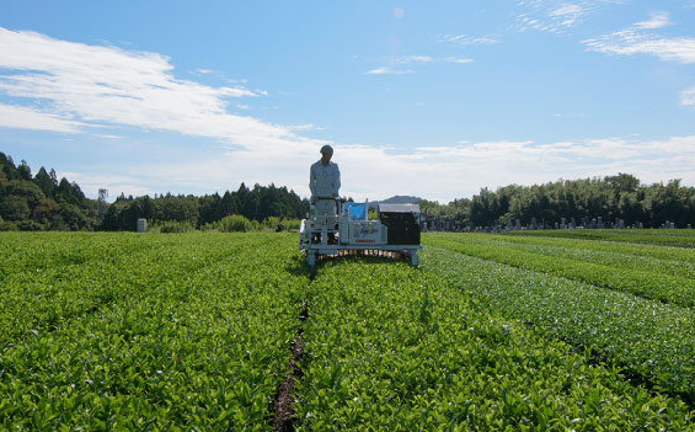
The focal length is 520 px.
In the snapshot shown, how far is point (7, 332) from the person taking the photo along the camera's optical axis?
7303 millimetres

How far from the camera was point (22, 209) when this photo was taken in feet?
246

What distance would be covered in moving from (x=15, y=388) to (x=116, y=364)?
2.86 ft

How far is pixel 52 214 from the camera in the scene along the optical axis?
7947 centimetres

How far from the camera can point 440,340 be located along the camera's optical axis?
6470mm

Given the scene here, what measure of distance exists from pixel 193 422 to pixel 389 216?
36.2 feet

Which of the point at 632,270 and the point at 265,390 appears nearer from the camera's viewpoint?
the point at 265,390

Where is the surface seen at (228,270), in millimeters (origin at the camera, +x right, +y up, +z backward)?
(-2778, -1270, -12739)

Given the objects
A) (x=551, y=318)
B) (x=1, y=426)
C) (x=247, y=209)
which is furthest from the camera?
(x=247, y=209)

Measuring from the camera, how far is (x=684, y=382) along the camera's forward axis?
551cm

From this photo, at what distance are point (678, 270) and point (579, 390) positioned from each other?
17288 mm

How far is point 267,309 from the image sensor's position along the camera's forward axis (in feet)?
26.2

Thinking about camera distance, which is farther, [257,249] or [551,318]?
[257,249]

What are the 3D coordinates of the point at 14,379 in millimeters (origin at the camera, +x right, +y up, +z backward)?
(-2854, -1403, -4823)

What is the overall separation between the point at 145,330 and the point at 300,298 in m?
4.08

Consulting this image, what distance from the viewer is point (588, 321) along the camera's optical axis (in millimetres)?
7886

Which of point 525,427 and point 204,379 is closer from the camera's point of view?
point 525,427

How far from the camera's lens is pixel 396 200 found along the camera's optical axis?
15.3 metres

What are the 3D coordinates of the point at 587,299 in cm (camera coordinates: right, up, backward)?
(459, -158, -960)

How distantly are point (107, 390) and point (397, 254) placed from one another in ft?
38.8

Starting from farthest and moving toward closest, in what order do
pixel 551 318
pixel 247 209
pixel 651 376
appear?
pixel 247 209 → pixel 551 318 → pixel 651 376

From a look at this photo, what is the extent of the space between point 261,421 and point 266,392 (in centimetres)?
72

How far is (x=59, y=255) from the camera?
51.1 ft
